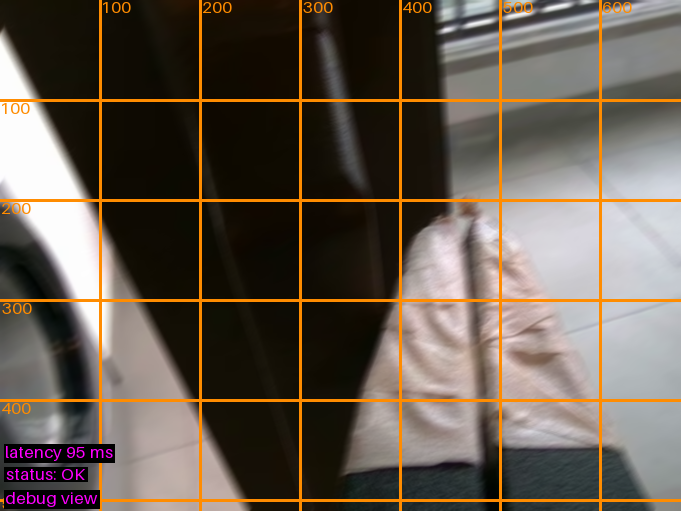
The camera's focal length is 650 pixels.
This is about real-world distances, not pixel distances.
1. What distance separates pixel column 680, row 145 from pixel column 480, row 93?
0.59 m
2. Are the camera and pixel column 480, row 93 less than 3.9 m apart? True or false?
true
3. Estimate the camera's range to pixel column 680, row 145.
1.77 m
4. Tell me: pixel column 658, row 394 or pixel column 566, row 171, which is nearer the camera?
pixel column 658, row 394
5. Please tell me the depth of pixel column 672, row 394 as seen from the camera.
1.25 m
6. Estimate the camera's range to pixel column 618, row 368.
1.30 m
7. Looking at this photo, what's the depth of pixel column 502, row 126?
1.89 m
